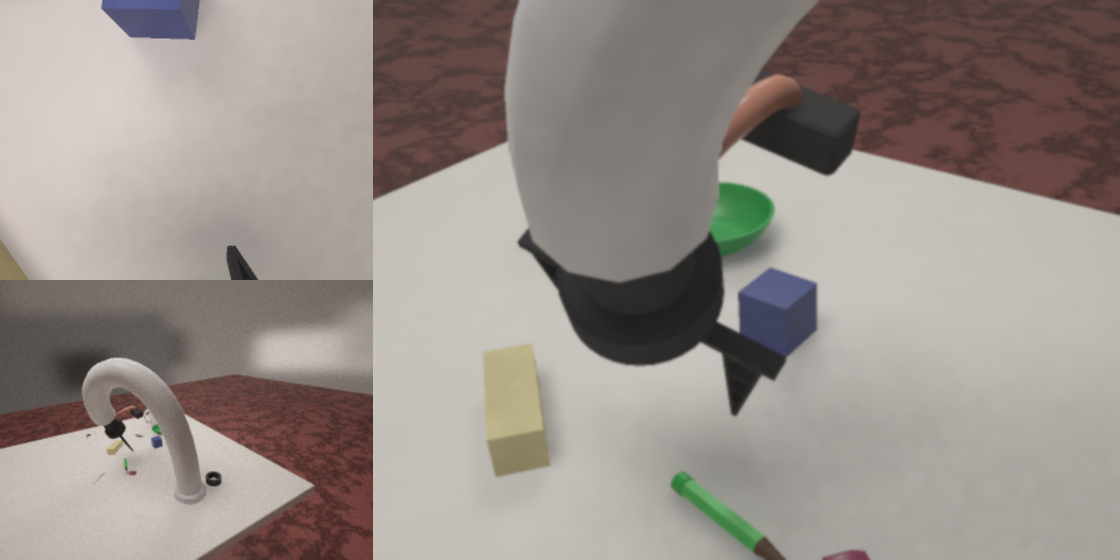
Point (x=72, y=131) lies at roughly 19 centimetres from the camera.
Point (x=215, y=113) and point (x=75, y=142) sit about 8 centimetres from each other.
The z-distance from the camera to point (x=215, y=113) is 17 centimetres.
